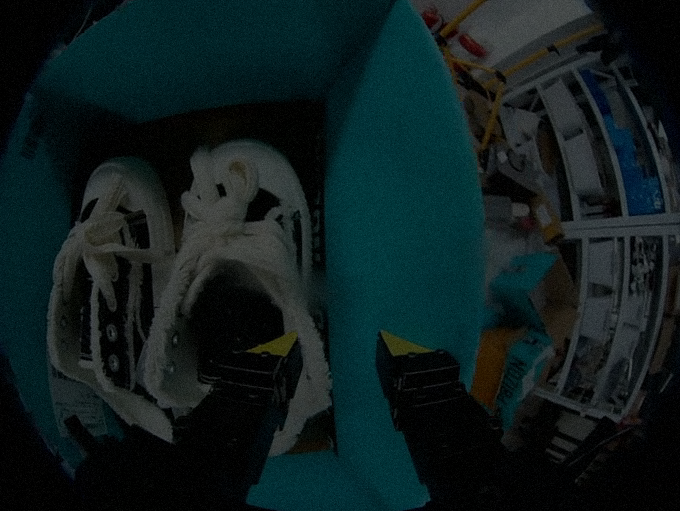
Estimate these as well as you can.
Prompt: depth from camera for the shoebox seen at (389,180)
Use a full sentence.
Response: The camera is separated from the shoebox seen at (389,180) by 99 mm.

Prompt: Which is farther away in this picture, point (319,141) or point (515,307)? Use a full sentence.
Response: Depth comparison of point (319,141) and point (515,307): the farther is point (515,307).

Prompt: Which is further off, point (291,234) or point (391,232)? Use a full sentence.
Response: For point (291,234) versus point (391,232), the deeper object is point (291,234).

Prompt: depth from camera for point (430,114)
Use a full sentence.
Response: The estimated depth of point (430,114) from the camera is 70 mm.

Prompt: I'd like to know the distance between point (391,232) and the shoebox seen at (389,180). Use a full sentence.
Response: A straight line from point (391,232) to the shoebox seen at (389,180) would be 24 mm long.

